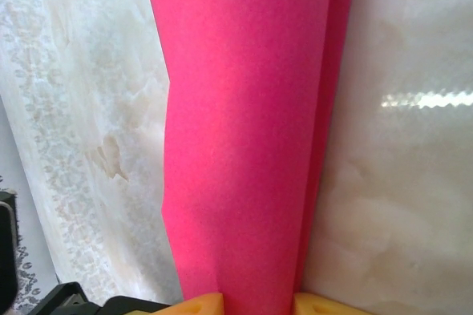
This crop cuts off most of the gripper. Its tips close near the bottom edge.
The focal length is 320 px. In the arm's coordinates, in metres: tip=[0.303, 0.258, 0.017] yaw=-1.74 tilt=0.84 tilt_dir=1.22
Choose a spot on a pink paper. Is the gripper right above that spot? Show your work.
Pink paper: pixel (244, 54)
Going straight down, the gripper lands at: (259, 307)
Gap right in the image ≈ 0.001 m
Gap up in the image ≈ 0.069 m
Image right, in the arm's axes = (cos(yaw), sin(yaw)) = (cos(-1.74), sin(-1.74)) = (-0.168, -0.986)
Image up, in the arm's axes = (-sin(yaw), cos(yaw)) = (0.986, -0.168)
Move = gap right × image right + gap up × image up = 0.001 × (-0.168, -0.986) + 0.069 × (0.986, -0.168) = (0.068, -0.013) m
Goal = tip + move = (0.303, 0.258) + (0.068, -0.013) = (0.371, 0.245) m
Length of the move = √(0.068² + (-0.013)²) = 0.069 m
Lined up (within 0.02 m)? 0.069 ≥ 0.02, so no
